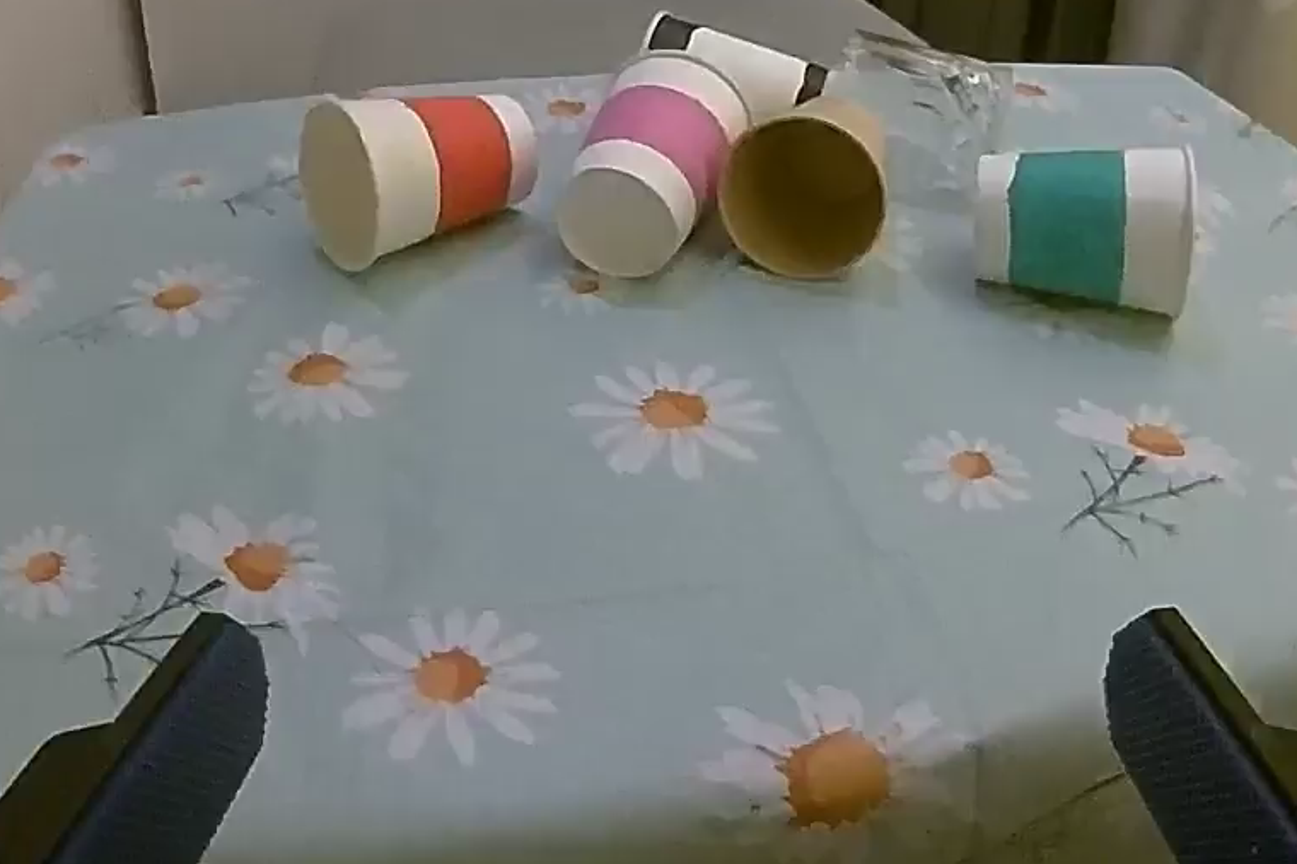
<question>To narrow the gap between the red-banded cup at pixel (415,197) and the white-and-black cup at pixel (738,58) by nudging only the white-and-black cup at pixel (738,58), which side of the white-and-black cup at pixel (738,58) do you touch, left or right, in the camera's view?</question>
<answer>right</answer>
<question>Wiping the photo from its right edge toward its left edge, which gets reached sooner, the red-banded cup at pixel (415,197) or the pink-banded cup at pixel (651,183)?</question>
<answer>the pink-banded cup</answer>
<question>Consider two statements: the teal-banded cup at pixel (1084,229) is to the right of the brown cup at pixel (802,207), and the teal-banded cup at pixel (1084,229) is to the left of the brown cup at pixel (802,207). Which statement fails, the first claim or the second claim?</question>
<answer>the second claim</answer>
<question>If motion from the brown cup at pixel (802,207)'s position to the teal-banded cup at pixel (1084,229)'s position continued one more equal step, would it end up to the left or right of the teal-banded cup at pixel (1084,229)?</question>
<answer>right</answer>
